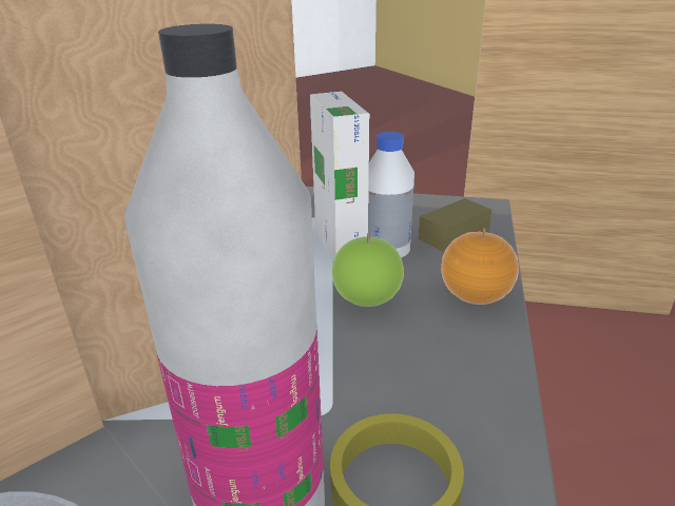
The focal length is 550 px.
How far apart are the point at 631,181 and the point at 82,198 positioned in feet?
5.013

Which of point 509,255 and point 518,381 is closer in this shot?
point 518,381

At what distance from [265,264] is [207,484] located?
0.152 m

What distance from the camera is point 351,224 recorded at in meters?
0.625

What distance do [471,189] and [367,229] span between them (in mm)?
1068

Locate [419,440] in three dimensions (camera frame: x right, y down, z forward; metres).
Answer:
(0.062, 0.142, 0.417)

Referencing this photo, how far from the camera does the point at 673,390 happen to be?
1.438 metres

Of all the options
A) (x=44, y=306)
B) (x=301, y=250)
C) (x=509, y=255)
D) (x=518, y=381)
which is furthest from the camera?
(x=509, y=255)

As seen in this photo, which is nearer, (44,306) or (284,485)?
(284,485)

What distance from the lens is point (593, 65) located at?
1.397 meters

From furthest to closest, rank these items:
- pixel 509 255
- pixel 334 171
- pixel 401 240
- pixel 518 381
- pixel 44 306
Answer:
pixel 401 240, pixel 334 171, pixel 509 255, pixel 518 381, pixel 44 306

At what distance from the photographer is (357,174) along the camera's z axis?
0.596m

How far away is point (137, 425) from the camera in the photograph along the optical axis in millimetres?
448

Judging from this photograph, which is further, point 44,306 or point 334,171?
point 334,171

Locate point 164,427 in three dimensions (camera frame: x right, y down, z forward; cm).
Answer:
(-14.0, 14.1, 44.6)

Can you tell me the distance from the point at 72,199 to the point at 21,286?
2.55 inches

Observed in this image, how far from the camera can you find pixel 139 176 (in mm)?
246

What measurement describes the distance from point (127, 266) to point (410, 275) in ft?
1.093

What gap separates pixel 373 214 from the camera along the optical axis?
63.8 centimetres

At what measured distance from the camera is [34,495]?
0.336m

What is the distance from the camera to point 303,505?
0.338 meters

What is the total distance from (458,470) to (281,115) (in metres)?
0.275

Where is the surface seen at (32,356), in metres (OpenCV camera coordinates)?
(-0.211, 0.072, 0.381)
